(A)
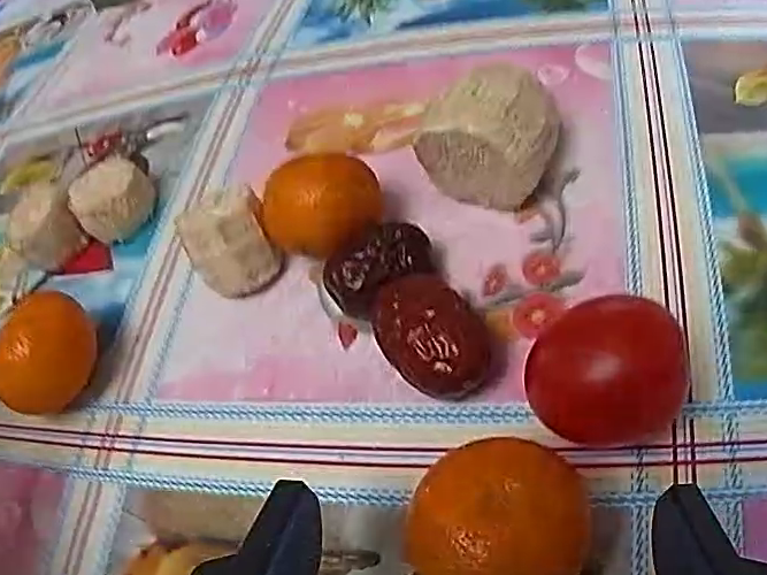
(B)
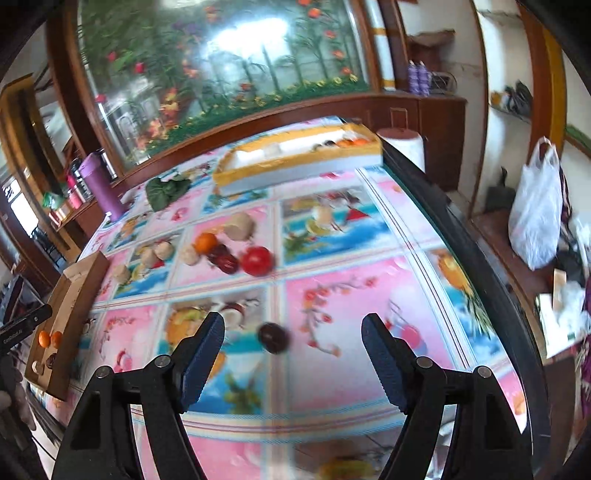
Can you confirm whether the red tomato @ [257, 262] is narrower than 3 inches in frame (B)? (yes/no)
yes
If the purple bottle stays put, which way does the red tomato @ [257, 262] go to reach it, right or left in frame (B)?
left
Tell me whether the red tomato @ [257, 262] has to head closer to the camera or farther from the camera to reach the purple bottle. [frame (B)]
farther
